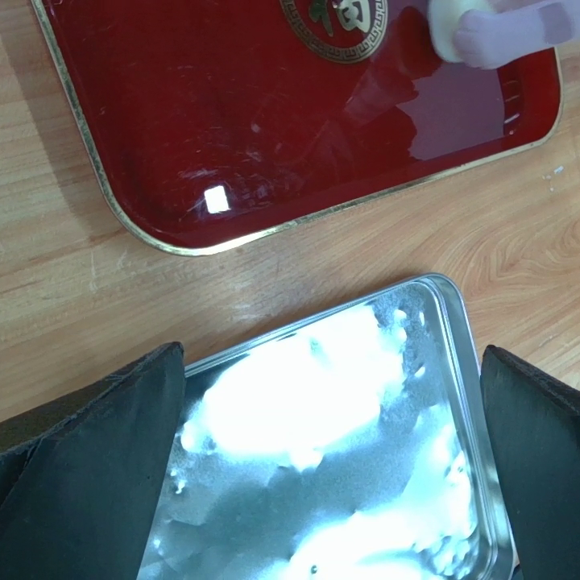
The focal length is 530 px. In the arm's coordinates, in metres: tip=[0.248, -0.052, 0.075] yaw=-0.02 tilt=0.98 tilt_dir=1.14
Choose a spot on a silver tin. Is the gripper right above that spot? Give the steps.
Silver tin: pixel (333, 486)
Where the gripper would land: (248, 341)
Gap right in the image ≈ 0.043 m
Gap up in the image ≈ -0.067 m
Image right, in the arm's axes = (cos(yaw), sin(yaw)) = (cos(-0.02), sin(-0.02)) = (1.000, -0.020)
Image up, in the arm's axes = (-sin(yaw), cos(yaw)) = (0.020, 1.000)
Move = gap right · image right + gap up · image up = 0.043 · (1.000, -0.020) + (-0.067) · (0.020, 1.000) = (0.042, -0.068) m
Target = tip + move = (0.248, -0.052) + (0.042, -0.068) = (0.290, -0.120) m
Length of the move = √(0.042² + (-0.068)²) = 0.080 m
Lined up (within 0.02 m)? 0.080 ≥ 0.02, so no
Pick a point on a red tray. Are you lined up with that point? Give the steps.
Red tray: pixel (261, 118)
Where the gripper would land: (248, 341)
Gap right in the image ≈ 0.004 m
Gap up in the image ≈ 0.088 m
Image right, in the arm's axes = (cos(yaw), sin(yaw)) = (cos(-0.02), sin(-0.02)) = (1.000, -0.020)
Image up, in the arm's axes = (-sin(yaw), cos(yaw)) = (0.020, 1.000)
Move = gap right · image right + gap up · image up = 0.004 · (1.000, -0.020) + 0.088 · (0.020, 1.000) = (0.006, 0.088) m
Target = tip + move = (0.248, -0.052) + (0.006, 0.088) = (0.254, 0.036) m
Length of the move = √(0.006² + 0.088²) = 0.088 m
Lined up (within 0.02 m)? 0.088 ≥ 0.02, so no
